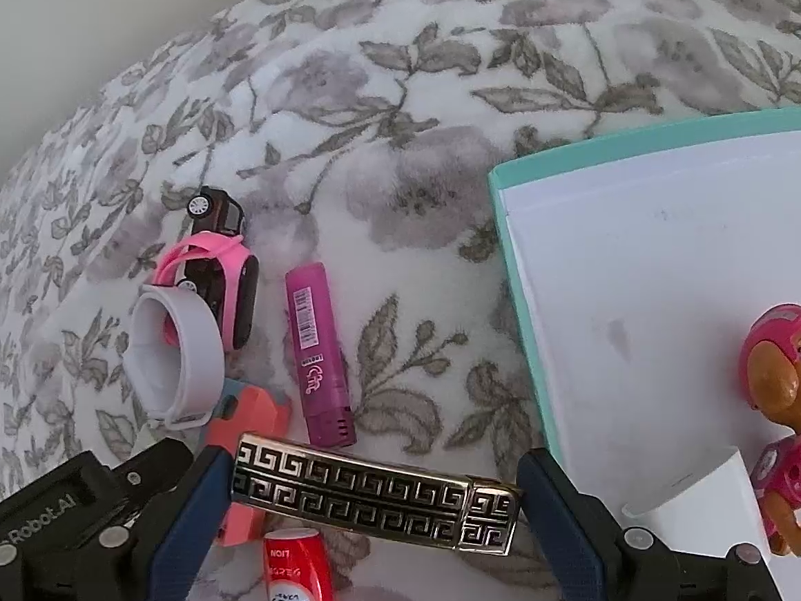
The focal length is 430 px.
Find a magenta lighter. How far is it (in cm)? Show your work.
Pixel: (323, 385)
Opposite edges: (296, 360), (341, 352)
Apparent span = √((341 − 296)² + (360 − 352)²) = 46 px
Real span ≈ 1.9 cm
Distance = focal length × real span / apparent span = 430 × 1.9 / 46 = 17.8 cm
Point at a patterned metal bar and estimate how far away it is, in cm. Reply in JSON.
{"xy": [404, 503], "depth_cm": 10.4}
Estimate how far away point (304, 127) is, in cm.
21.6
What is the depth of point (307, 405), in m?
0.165
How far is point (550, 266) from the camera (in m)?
0.148
